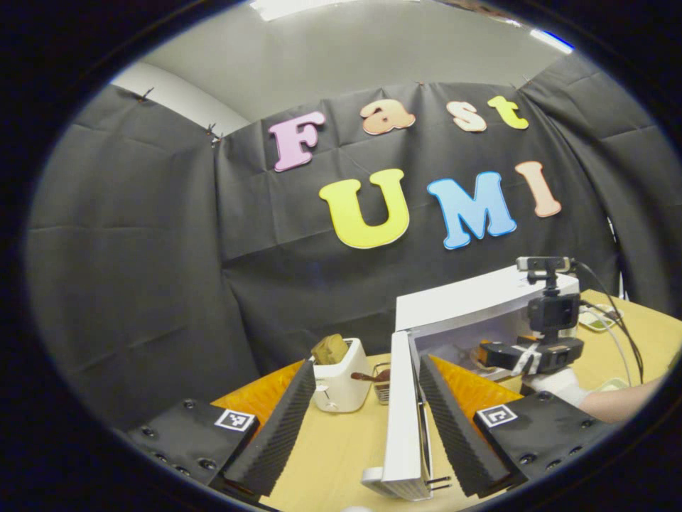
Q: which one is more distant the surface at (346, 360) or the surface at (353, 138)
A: The surface at (353, 138).
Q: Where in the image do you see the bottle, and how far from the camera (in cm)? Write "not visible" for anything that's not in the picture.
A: not visible
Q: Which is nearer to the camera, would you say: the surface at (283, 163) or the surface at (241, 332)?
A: The surface at (241, 332) is nearer the lens.
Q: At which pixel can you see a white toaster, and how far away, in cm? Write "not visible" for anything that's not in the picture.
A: (338, 380), 45.8 cm
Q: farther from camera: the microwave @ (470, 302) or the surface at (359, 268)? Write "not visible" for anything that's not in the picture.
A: That's the surface at (359, 268).
